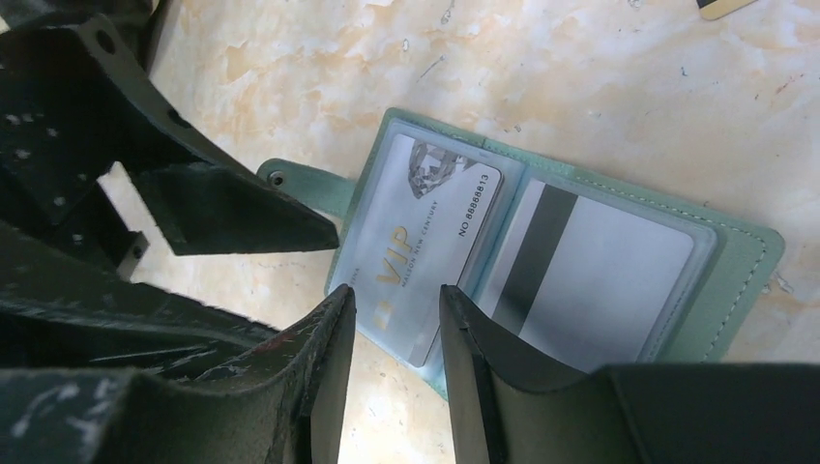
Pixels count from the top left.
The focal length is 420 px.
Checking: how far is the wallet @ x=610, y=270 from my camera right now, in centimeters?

The camera sees the wallet @ x=610, y=270 at a depth of 12.5 centimeters.

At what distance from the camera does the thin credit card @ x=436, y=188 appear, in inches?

The camera sees the thin credit card @ x=436, y=188 at a depth of 6.6 inches.

